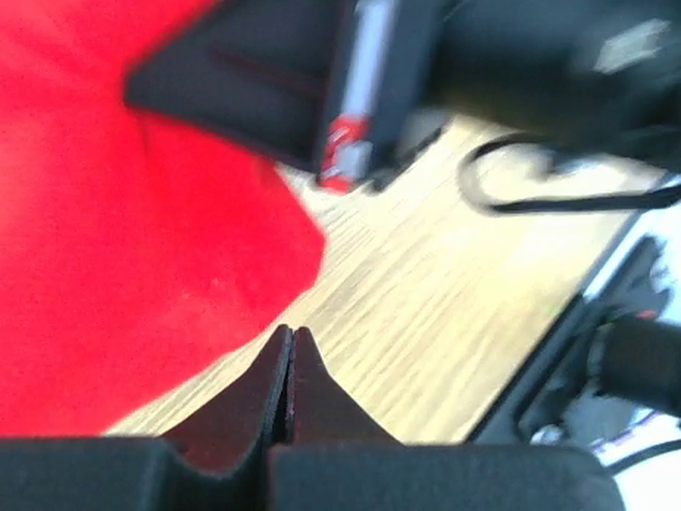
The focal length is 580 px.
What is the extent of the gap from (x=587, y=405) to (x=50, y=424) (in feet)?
1.179

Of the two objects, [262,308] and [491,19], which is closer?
[491,19]

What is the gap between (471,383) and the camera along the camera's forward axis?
353 mm

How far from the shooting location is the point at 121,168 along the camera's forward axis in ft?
0.681

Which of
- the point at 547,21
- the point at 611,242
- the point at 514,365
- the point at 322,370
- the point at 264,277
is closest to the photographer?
the point at 322,370

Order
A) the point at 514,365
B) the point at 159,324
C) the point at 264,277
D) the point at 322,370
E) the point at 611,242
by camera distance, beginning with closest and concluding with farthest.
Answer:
the point at 322,370
the point at 159,324
the point at 264,277
the point at 514,365
the point at 611,242

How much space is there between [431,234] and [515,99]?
170 mm

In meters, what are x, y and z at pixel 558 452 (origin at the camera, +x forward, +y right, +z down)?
(0.033, 0.012, 0.011)

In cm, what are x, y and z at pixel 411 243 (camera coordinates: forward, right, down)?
(30.4, 3.7, -0.6)

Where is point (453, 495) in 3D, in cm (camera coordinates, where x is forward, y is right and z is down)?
(3.1, 0.6, 1.3)

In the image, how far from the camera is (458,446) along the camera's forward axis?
0.108 feet

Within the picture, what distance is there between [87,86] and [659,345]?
0.369 metres

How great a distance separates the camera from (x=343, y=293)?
281mm

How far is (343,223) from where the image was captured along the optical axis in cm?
27.5

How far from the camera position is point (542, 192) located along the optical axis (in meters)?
0.369

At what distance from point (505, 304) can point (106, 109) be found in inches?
10.15

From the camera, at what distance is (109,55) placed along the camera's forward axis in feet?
0.656

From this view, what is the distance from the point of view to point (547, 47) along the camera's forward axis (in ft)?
0.441

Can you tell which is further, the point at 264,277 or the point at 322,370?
the point at 264,277

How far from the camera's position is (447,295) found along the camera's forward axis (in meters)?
0.328

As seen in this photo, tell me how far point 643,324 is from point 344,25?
0.348m

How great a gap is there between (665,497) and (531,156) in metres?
0.402

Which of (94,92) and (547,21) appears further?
(94,92)
